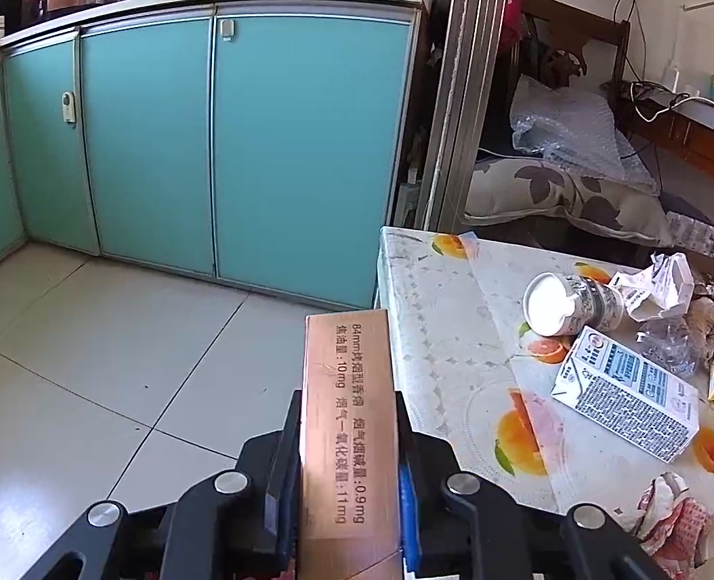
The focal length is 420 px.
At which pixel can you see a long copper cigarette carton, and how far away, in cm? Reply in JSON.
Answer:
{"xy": [350, 456], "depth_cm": 8.7}

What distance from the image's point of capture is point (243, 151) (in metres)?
0.86

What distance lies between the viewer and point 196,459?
662 mm

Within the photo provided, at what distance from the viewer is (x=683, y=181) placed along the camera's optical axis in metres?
1.09

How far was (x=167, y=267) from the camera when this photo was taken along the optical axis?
1.09 metres

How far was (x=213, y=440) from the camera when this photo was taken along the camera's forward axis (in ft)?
2.31

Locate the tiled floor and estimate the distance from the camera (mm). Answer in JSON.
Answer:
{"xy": [7, 388], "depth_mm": 677}

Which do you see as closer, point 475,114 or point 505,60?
point 475,114

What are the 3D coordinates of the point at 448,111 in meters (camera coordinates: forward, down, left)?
(0.525, -0.245, -0.126)

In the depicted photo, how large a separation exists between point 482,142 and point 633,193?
13.73 inches

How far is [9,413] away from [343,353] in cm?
93.6

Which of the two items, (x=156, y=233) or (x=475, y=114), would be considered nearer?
(x=475, y=114)

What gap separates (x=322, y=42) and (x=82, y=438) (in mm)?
897

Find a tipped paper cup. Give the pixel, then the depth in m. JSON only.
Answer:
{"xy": [557, 304], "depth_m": 0.311}

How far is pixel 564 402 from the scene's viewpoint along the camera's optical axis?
25.6 cm

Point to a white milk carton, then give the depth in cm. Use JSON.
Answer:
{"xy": [625, 401], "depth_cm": 22.5}

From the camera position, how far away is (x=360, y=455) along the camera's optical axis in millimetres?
87

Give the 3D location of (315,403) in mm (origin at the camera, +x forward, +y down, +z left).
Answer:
(96, 27, 10)

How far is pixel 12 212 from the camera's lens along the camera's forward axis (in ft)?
3.50

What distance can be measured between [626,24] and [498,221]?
891mm

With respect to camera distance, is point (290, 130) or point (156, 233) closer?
point (290, 130)
